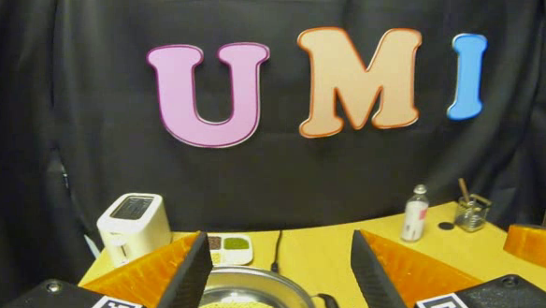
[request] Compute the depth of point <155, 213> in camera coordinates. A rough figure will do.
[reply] ~672 mm.
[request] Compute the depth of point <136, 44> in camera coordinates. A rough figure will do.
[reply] ~650 mm.
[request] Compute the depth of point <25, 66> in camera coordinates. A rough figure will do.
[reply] ~542 mm.
